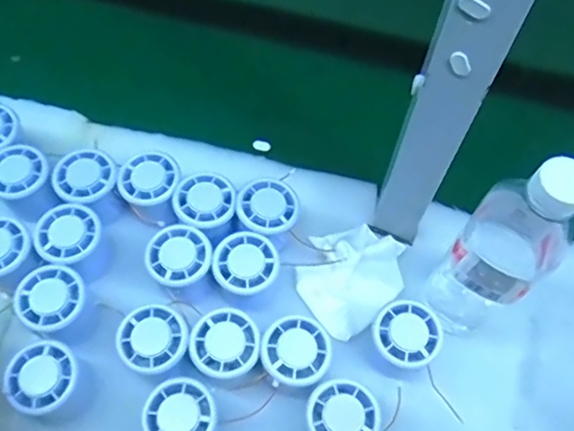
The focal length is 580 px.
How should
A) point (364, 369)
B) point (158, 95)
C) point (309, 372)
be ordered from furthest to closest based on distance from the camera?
1. point (158, 95)
2. point (364, 369)
3. point (309, 372)

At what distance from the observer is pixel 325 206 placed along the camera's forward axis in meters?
0.573

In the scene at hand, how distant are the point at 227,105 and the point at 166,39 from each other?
105 mm

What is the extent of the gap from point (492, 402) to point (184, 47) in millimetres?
506

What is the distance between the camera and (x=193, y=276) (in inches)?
19.10

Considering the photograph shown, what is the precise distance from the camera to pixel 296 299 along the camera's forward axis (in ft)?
1.736

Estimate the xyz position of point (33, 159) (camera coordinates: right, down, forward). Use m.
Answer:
(-0.234, -0.052, 0.532)

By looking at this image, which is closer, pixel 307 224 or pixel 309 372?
pixel 309 372

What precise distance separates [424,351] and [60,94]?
559 millimetres

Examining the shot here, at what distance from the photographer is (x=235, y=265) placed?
48.6 cm

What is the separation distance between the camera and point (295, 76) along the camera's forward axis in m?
0.658

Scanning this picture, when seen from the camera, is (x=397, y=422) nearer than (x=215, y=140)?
Yes

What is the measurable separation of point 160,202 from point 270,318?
145 millimetres

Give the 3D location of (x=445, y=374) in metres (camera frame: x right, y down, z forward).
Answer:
(0.134, 0.135, 0.488)

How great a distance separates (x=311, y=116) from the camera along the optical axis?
0.661m

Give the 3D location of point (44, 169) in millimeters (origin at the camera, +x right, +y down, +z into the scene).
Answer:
(-223, -43, 530)

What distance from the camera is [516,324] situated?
52.3 centimetres

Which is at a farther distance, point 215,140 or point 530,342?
point 215,140

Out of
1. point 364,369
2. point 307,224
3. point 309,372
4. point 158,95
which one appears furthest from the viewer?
point 158,95

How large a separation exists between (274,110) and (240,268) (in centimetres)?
26.0

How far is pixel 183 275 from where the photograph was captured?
484mm

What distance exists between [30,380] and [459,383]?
347 millimetres

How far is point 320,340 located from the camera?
0.464 meters
